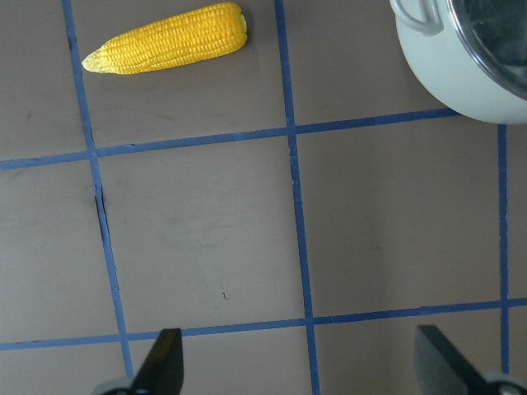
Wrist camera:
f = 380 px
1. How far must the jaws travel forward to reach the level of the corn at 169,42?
Around 25 cm forward.
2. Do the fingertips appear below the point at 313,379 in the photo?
No.
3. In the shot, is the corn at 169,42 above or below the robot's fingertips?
In the shot, the corn at 169,42 is above the robot's fingertips.
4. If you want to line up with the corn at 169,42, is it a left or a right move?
Left, I think.
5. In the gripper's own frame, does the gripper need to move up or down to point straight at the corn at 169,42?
Go up.
